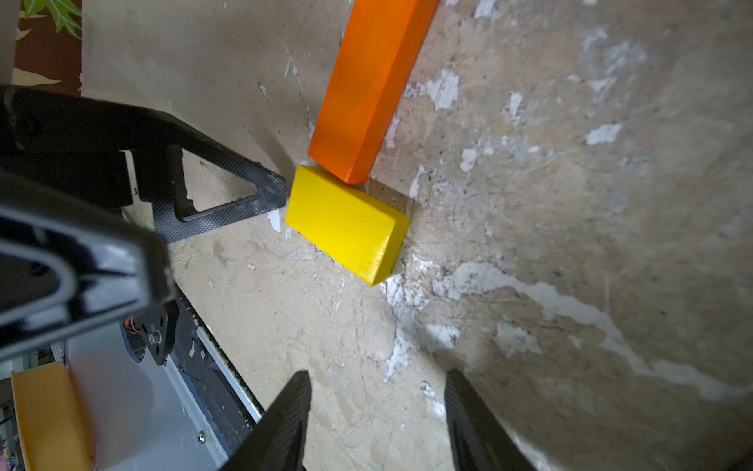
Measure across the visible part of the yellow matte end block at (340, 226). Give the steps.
Real size ~ 3.1 cm
Endpoints: (326, 252), (360, 191)
Size in the image = sqrt((360 - 326)**2 + (252 - 191)**2) = 70 px
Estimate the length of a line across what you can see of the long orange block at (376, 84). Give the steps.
Real size ~ 3.1 cm
Endpoints: (334, 68), (400, 94)
Size in the image = sqrt((400 - 334)**2 + (94 - 68)**2) = 71 px
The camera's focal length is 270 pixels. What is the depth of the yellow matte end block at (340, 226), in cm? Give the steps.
Distance from the camera = focal length * real size / size in the image = 270 * 3.1 / 70 = 12.0 cm
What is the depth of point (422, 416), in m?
0.122
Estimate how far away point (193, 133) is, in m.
0.137
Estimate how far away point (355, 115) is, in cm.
11.0
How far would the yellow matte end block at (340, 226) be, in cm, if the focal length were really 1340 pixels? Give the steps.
Distance from the camera = focal length * real size / size in the image = 1340 * 3.1 / 70 = 59.3 cm
